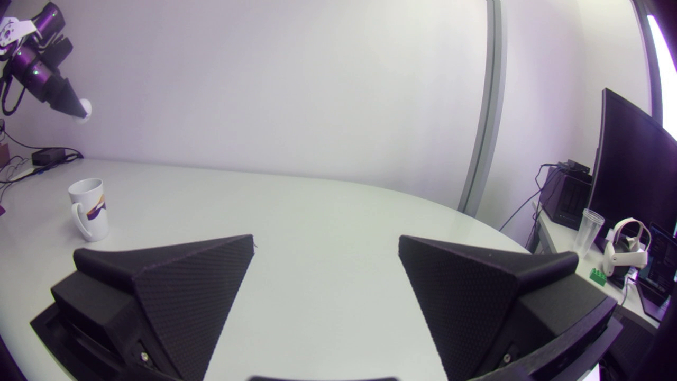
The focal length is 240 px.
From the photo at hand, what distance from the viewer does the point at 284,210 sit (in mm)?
548

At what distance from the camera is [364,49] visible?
2.301 ft

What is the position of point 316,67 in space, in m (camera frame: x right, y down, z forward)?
(-0.040, -0.348, 0.703)

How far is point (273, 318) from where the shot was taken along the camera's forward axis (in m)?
0.261

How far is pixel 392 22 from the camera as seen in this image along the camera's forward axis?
679 mm

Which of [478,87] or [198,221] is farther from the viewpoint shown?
[478,87]

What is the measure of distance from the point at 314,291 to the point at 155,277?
306mm

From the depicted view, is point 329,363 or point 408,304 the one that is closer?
point 329,363

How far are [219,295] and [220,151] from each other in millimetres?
751

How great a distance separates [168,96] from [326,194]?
0.628m

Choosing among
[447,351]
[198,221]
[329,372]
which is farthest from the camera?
[198,221]

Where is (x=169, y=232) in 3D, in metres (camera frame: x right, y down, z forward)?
(-0.299, 0.101, 0.375)

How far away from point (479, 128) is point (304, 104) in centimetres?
54.9

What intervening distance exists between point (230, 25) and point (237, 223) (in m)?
0.618

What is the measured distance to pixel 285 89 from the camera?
0.713 m

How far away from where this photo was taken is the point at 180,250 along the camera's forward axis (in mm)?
64

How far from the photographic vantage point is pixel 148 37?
0.567m

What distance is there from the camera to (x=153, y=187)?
54.0 centimetres

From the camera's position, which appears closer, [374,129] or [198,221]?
[198,221]

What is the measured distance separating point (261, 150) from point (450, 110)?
27.29 inches

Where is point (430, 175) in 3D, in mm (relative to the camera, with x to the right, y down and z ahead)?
(385, -12, 871)

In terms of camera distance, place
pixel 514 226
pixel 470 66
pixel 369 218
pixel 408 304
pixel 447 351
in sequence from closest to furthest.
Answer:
1. pixel 447 351
2. pixel 408 304
3. pixel 369 218
4. pixel 470 66
5. pixel 514 226

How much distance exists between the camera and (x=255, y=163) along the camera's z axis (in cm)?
77.2
